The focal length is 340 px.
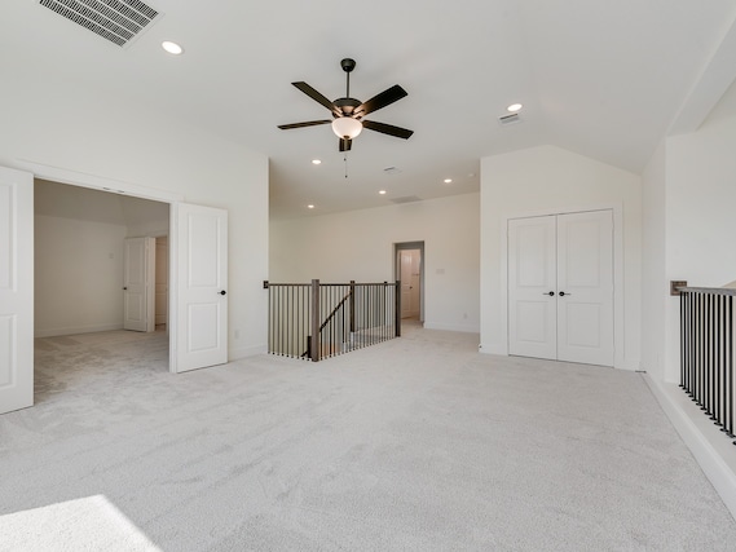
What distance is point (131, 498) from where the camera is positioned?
1.67 metres

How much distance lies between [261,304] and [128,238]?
4.73 m

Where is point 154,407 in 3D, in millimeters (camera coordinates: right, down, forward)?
(-1867, 1151, 2862)

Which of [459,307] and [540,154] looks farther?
[459,307]

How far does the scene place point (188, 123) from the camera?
412 centimetres

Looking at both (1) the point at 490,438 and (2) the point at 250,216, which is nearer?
(1) the point at 490,438

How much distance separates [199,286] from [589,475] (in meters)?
4.11

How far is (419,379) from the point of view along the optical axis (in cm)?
384

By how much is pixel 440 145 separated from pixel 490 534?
444 centimetres

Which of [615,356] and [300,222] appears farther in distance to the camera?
[300,222]

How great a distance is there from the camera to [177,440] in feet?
7.52

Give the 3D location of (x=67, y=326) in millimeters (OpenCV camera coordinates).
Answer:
(-6041, 1015, 6506)

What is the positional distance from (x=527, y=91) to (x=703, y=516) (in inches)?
137

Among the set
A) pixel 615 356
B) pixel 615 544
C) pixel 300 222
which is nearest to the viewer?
pixel 615 544

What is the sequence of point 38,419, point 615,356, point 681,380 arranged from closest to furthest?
point 38,419, point 681,380, point 615,356

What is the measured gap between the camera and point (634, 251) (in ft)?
14.7

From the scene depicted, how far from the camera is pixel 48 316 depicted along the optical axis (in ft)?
20.4

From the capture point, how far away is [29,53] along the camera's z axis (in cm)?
283

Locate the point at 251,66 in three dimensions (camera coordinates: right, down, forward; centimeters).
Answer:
(-106, -190, 302)

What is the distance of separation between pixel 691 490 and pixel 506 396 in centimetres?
149

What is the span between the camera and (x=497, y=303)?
5.32 metres

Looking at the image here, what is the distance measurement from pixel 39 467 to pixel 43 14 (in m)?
3.16

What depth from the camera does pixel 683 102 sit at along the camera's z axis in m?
2.73
